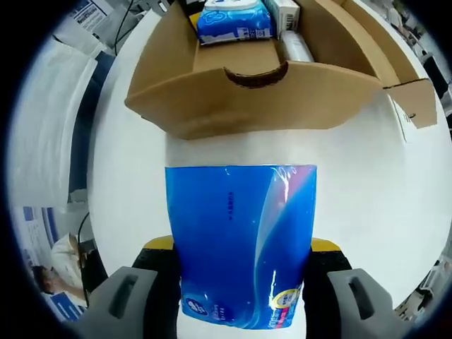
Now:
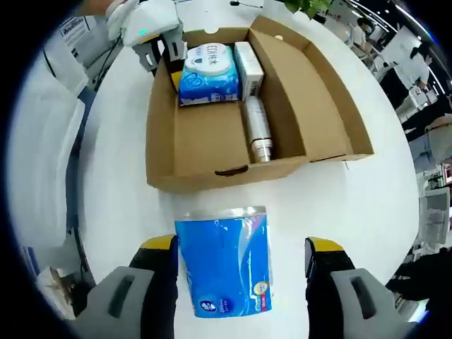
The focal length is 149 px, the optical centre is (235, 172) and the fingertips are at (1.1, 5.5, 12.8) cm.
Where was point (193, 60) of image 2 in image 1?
[213, 1]
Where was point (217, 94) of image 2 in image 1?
[244, 29]
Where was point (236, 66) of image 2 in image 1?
[265, 5]
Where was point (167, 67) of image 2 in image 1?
[183, 10]
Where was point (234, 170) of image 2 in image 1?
[261, 79]
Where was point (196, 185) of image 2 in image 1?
[202, 110]
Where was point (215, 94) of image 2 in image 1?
[242, 28]
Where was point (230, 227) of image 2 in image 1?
[251, 179]
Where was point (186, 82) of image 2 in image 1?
[205, 18]
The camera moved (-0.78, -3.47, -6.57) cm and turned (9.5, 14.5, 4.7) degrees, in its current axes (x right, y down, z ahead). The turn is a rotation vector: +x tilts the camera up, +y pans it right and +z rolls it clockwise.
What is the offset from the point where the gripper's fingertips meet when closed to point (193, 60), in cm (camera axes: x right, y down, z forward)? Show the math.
Match in image 1: (213, 1)
Lens distortion: too large to triangulate
Estimated depth: about 18.9 cm
Right of the camera: about -7.1 cm
Down from the camera: about -18.7 cm
Offset = (right, down, depth) - fingertips = (-7.1, -18.7, 18.9) - (1.1, 5.5, 12.8) = (-8.2, -24.2, 6.1) cm
Between the fingers? no
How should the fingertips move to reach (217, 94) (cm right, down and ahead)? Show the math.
Match in image 1: (244, 29)
Lens distortion: too large to triangulate
Estimated depth: about 21.5 cm
Right of the camera: about -3.0 cm
Down from the camera: about -12.4 cm
Offset = (right, down, depth) - fingertips = (-3.0, -12.4, 21.5) - (1.1, 5.5, 12.8) = (-4.1, -17.9, 8.7) cm
Between the fingers? no
